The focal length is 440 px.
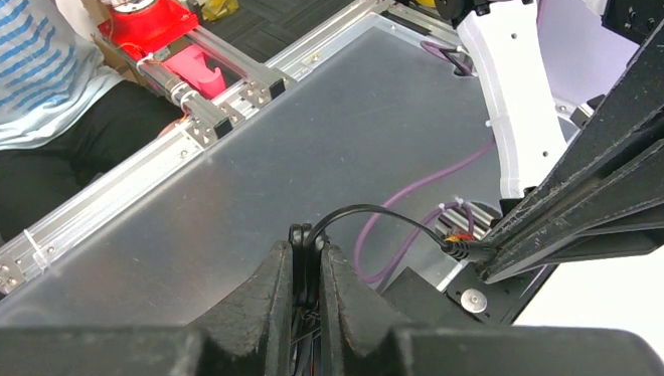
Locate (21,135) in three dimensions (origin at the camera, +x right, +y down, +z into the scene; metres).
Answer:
(-0.591, -0.101, 0.803)

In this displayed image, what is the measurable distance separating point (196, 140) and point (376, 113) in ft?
0.999

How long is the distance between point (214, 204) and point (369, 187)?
0.760ft

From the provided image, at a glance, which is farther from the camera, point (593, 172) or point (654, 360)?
point (593, 172)

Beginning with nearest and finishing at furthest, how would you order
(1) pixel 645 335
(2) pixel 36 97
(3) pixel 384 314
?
(3) pixel 384 314, (1) pixel 645 335, (2) pixel 36 97

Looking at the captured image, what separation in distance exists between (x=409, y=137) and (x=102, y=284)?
1.639 feet

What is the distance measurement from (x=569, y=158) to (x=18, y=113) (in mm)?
952

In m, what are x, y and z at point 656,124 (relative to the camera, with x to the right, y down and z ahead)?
(0.109, -0.021, 0.150)

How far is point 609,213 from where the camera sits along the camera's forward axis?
0.153m

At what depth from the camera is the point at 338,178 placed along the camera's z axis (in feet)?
2.154

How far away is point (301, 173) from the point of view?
0.668 meters

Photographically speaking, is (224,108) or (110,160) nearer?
(224,108)

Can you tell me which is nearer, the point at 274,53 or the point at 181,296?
the point at 181,296

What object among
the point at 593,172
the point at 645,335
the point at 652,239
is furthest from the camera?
the point at 645,335

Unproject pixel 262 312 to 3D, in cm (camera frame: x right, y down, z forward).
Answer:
(-1.4, 2.5, 8.6)

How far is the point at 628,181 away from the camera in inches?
5.92

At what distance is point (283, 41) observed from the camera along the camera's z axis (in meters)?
2.175

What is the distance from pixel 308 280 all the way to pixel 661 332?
20.90 inches

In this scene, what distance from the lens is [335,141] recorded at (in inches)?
27.60

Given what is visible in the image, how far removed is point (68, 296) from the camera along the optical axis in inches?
22.72

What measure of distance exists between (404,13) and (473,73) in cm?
21.9

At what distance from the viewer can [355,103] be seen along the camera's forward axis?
74.9 cm

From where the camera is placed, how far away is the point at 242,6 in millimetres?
2415
